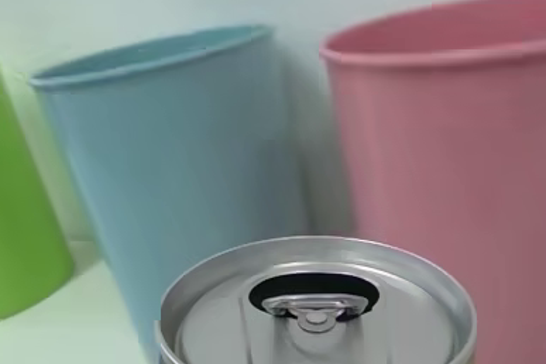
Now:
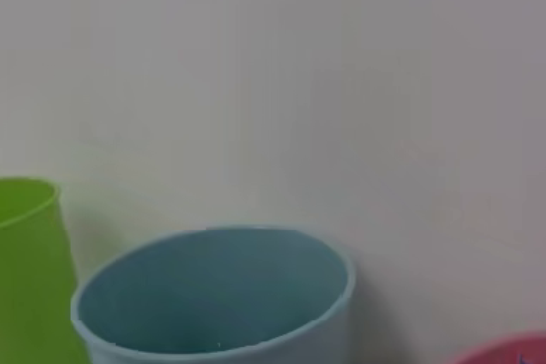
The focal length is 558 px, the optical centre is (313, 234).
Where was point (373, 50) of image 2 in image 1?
out of view
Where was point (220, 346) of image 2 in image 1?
hidden
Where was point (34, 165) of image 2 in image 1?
out of view
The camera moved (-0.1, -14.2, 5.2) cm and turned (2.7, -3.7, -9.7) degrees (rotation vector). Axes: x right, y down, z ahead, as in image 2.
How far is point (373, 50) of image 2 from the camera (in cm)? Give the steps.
Match in image 1: out of view, so can't triangulate
Depth ~ 32.0 cm
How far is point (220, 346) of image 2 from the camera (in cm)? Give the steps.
Match in image 1: hidden, so can't triangulate
Depth ~ 42.2 cm
